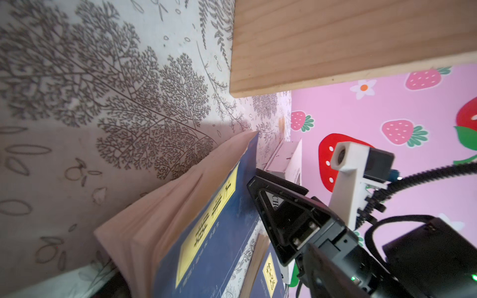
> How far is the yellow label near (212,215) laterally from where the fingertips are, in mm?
left: 12
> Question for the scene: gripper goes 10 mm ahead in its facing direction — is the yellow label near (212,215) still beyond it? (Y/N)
Y
